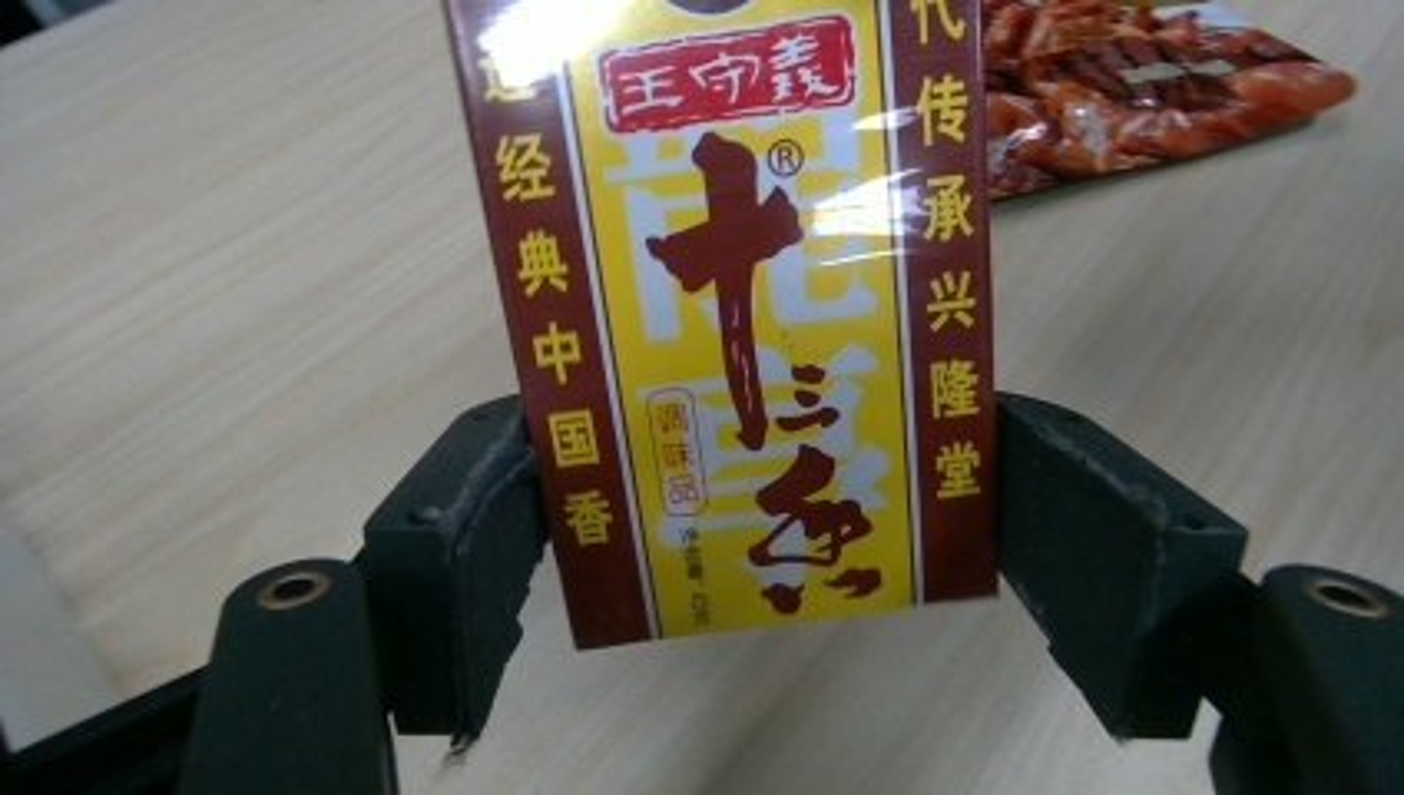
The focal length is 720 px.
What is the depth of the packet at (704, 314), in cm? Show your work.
Real size ~ 5.4 cm
Edges: (510, 324), (987, 300)
Size in pixels = sqrt((987 - 510)**2 + (324 - 300)**2) = 478 px
Distance from the camera = focal length * real size / size in pixels = 720 * 5.4 / 478 = 8.1 cm
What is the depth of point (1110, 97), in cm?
23.5
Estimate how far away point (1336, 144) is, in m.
0.229
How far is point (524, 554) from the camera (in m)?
0.084
